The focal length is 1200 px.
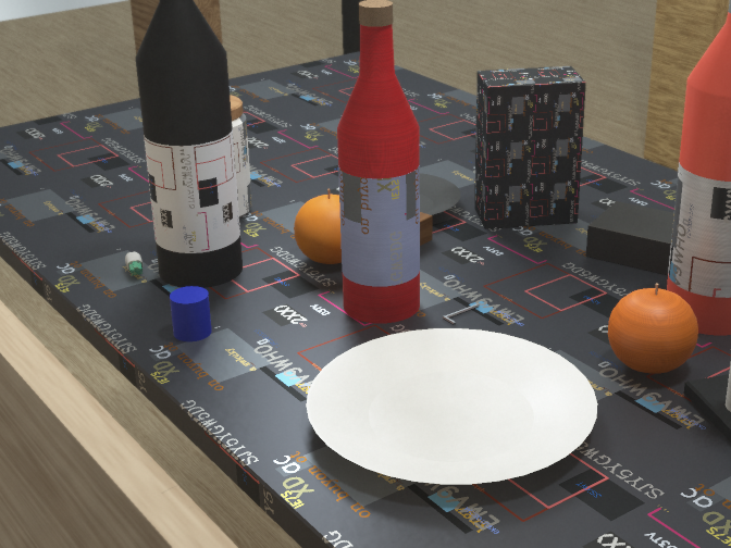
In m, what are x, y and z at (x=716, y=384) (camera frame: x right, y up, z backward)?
(0.299, -0.094, -1.019)

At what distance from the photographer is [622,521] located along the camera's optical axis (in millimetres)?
880

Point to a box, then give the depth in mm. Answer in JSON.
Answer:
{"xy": [529, 146], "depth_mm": 1316}

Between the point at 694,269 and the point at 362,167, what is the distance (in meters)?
0.320

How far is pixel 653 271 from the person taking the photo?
1246mm

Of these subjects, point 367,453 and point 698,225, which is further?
point 698,225

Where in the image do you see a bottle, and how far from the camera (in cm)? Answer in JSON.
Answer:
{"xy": [723, 163], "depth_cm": 105.2}

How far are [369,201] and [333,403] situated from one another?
20.3 centimetres

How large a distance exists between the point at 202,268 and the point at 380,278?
0.201 m

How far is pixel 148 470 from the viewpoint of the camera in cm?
50.4

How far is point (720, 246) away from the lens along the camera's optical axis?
108.5cm

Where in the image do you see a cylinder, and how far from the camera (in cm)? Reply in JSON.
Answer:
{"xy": [190, 313], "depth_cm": 112.5}

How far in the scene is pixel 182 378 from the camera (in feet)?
3.535

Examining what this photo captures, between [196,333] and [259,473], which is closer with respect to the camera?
[259,473]

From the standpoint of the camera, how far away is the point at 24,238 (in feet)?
4.462

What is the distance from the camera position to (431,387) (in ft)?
3.432

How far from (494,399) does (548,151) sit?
392 millimetres

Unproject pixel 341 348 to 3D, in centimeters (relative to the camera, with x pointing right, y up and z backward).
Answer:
(-2.3, -6.9, -112.0)

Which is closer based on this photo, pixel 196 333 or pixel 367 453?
pixel 367 453

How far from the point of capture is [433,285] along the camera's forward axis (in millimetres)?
1232
